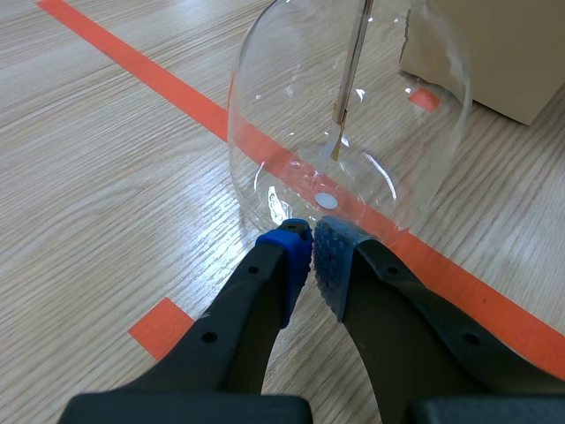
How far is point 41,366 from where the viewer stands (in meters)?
0.133

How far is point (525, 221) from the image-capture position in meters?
0.178

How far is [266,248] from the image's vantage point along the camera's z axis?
0.333ft

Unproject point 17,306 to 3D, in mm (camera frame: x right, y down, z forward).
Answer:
(-114, 37, 147)

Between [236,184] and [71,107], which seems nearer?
[236,184]

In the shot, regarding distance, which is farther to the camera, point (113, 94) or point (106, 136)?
point (113, 94)

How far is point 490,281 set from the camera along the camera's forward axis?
15.7 centimetres

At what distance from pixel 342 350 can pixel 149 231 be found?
0.105 m

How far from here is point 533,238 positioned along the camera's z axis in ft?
0.563

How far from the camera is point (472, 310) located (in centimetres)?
14.8

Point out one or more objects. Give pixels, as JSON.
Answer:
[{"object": "thin rod", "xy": [351, 80]}]

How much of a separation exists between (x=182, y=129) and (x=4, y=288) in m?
0.121

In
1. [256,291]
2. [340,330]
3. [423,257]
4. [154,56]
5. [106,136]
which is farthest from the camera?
[154,56]

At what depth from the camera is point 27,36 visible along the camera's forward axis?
0.274 m

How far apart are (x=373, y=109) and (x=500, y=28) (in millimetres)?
82

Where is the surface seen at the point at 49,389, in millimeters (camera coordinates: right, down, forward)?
(-88, 64, 128)

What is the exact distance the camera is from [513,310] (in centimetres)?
14.8

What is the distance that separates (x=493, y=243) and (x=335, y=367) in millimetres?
101
